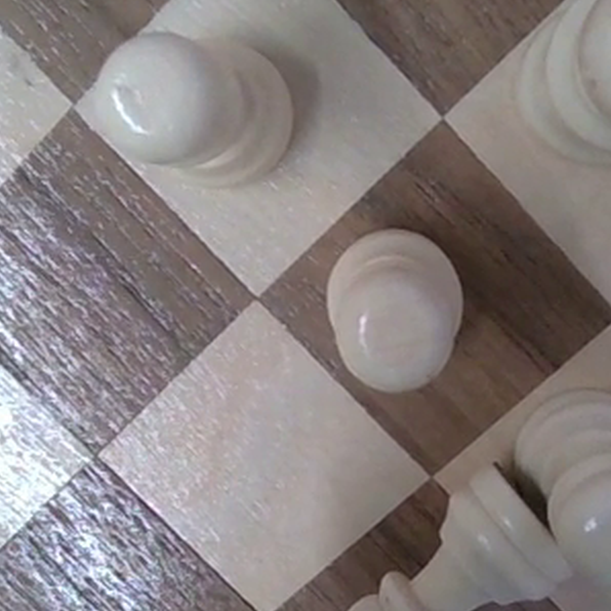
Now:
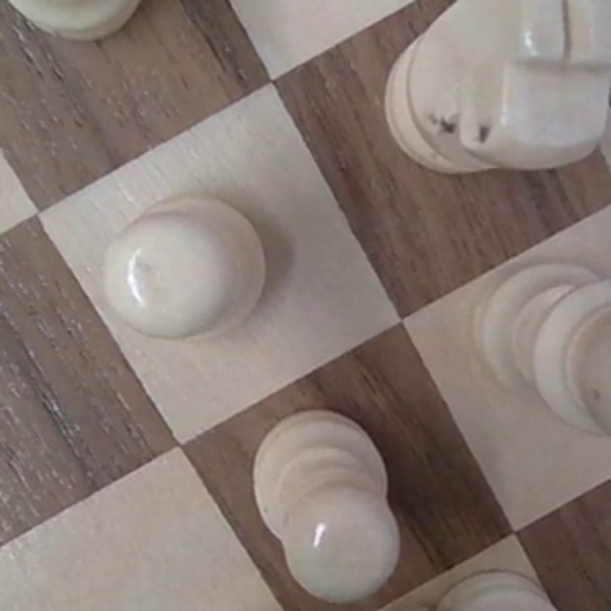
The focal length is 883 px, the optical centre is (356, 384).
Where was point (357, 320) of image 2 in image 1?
[398, 129]
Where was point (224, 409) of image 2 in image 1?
[289, 252]
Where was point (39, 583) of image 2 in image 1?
[164, 458]
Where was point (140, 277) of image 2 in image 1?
[125, 103]
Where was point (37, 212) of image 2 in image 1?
[72, 104]
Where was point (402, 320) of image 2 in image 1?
[444, 117]
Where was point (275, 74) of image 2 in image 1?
out of view
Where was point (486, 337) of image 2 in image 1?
[528, 105]
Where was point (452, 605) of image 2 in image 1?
[566, 404]
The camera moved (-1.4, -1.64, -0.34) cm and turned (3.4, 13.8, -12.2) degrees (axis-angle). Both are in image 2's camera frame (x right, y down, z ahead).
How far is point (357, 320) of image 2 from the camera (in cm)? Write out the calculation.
Match in image 1: (398, 129)
Lens distortion: small
With the camera's turn undone = (398, 129) rotated by (-3.4, -13.8, 12.2) degrees = (234, 174)
Parallax in y = 174 − 320 = -146 px
Pixels from centre = 174 − 384 = -210 px
Depth = (focal length × move down − pixels from centre × move ahead) / parallax = (883 × (-1.64) − (-210) × (-0.34)) / (-146) = (-1448.12 − 71.4) / (-146) = -1519.52 / (-146) = 10.4 cm
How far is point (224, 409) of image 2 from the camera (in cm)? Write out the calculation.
Match in image 1: (289, 252)
Lens distortion: small
With the camera's turn undone = (289, 252) rotated by (-3.4, -13.8, 12.2) degrees = (95, 266)
Parallax in y = 266 − 409 = -143 px
Pixels from centre = 266 − 384 = -118 px
Depth = (focal length × move down − pixels from centre × move ahead) / parallax = (883 × (-1.64) − (-118) × (-0.34)) / (-143) = (-1448.12 − 40.12) / (-143) = -1488.24 / (-143) = 10.4 cm
